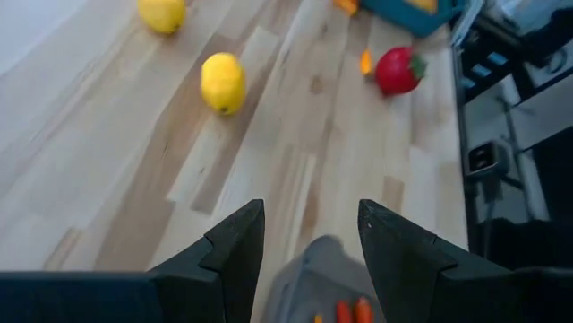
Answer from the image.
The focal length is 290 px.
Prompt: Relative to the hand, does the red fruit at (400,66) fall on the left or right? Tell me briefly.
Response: Should be right.

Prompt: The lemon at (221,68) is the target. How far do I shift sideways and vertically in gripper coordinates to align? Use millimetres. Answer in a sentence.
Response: It's 78 mm to the left and 46 mm up in the gripper's frame.

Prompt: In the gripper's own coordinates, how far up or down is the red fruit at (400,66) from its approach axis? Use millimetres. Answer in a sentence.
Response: It's 45 mm up in the gripper's frame.

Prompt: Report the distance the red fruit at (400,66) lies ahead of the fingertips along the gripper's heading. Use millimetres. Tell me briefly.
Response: Close to 323 mm.

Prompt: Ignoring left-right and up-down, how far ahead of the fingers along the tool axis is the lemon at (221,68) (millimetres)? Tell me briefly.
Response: The lemon at (221,68): 211 mm.

